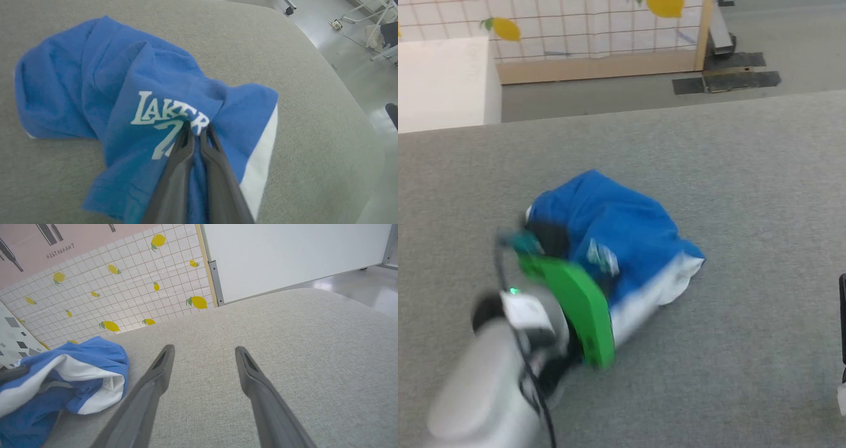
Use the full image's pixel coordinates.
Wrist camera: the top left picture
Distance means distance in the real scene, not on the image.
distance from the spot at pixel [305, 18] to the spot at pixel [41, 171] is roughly 194 centimeters
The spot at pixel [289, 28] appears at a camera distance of 46 centimeters.
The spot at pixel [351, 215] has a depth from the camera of 26 centimeters.
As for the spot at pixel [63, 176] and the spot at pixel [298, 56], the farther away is the spot at pixel [298, 56].
